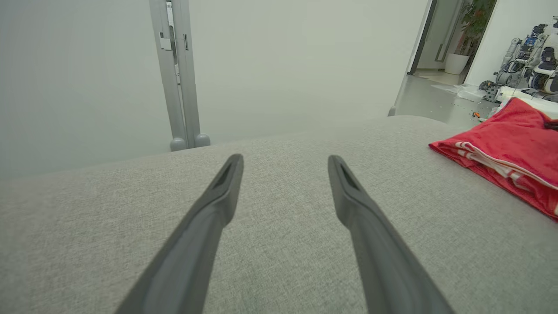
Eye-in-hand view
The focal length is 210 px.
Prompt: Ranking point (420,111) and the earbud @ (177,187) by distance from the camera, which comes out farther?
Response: earbud not visible

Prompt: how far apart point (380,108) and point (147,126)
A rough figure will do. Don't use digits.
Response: ninety-eight centimetres

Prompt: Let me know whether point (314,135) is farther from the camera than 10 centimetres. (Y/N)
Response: Y

